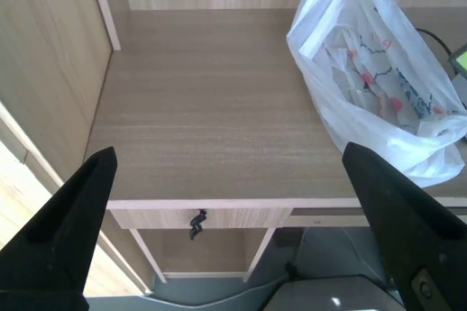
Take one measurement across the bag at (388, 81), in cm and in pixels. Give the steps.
Actual span ≈ 18.0 cm
Endpoints: (323, 122), (433, 54)
Apparent span = √((433 − 323)² + (122 − 54)²) = 129 px
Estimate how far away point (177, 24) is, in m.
0.62
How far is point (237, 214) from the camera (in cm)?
47.3
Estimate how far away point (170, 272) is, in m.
0.92
